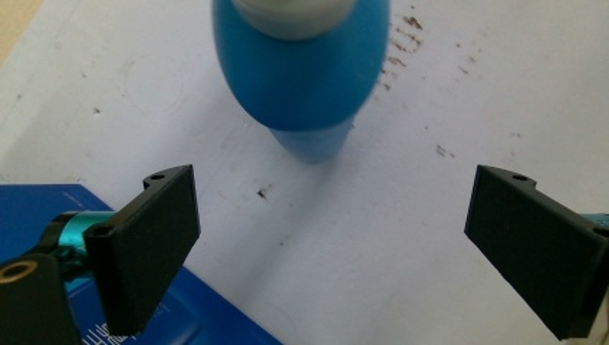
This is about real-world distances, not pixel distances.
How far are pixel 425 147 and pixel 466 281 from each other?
0.109 m

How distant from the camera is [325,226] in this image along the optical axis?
24.8cm

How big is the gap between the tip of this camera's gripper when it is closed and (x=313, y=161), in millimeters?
134

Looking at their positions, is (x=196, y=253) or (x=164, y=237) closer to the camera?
(x=164, y=237)

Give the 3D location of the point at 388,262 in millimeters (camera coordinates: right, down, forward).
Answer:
(66, 71, 246)

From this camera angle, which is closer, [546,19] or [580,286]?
[580,286]

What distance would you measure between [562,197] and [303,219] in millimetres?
202

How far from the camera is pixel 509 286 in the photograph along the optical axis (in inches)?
9.51

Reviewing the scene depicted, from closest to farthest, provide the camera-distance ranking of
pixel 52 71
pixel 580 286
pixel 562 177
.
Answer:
1. pixel 580 286
2. pixel 562 177
3. pixel 52 71

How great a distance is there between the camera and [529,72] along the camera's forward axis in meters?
0.243

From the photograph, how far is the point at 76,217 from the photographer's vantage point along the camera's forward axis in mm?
77

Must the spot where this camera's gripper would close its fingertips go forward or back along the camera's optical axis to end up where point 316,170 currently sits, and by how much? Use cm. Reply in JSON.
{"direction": "forward", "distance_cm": 13.6}

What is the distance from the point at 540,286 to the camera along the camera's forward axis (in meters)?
0.076

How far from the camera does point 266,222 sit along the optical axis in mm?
251

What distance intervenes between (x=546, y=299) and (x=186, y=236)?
0.322 ft

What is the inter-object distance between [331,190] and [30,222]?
197 mm

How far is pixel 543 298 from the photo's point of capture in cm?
7.5

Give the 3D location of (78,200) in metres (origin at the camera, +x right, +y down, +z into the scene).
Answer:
(-0.173, 0.021, 0.236)

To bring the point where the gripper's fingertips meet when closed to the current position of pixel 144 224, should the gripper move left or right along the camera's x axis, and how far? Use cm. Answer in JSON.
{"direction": "left", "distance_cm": 4.8}

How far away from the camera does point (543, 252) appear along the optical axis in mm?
75

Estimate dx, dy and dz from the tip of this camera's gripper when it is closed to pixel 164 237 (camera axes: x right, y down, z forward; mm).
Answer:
(-47, 10, -30)

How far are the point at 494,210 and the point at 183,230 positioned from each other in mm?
94

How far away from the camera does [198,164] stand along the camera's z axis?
0.254 meters

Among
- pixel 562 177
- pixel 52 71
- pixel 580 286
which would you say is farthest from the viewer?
pixel 52 71

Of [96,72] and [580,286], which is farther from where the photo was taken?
[96,72]

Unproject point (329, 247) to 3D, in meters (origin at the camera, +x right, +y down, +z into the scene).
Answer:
(0.020, 0.060, 0.248)

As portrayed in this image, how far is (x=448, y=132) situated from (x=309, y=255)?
14.6 centimetres
